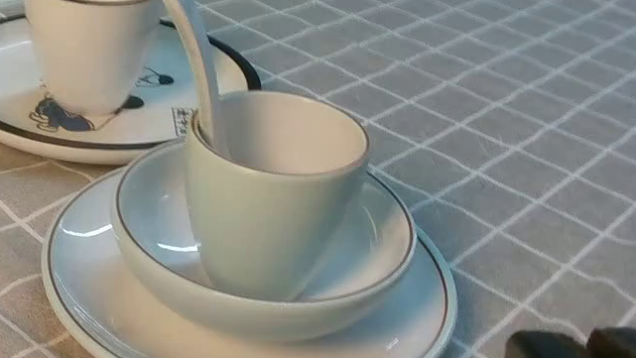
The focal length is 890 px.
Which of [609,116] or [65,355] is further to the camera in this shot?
[609,116]

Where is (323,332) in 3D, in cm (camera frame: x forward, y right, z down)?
(35.0, 0.2, 6.0)

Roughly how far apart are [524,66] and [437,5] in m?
0.127

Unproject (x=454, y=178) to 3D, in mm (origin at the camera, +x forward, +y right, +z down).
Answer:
(539, 80, -1)

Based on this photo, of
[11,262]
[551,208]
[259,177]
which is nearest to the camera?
[259,177]

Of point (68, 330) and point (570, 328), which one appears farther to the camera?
point (570, 328)

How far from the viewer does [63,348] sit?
0.355 meters

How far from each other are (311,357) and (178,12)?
0.148 metres

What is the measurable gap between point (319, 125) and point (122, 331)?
0.386ft

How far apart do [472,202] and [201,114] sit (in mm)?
213

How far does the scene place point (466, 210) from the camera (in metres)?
0.509

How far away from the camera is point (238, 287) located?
1.201 feet

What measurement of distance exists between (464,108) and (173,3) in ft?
1.102

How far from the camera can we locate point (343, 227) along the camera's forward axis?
14.64 inches

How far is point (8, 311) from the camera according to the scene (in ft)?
1.207

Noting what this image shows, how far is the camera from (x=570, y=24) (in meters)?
0.814

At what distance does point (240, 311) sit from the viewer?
329mm

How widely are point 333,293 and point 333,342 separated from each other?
2.2 cm

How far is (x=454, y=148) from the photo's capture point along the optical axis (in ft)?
1.877

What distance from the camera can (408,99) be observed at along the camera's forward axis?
0.622 meters

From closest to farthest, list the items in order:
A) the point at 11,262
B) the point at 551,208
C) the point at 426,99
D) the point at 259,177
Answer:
the point at 259,177
the point at 11,262
the point at 551,208
the point at 426,99

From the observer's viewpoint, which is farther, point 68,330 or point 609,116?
point 609,116

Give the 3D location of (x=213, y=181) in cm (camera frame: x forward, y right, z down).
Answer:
(33.7, -3.9, 0.1)
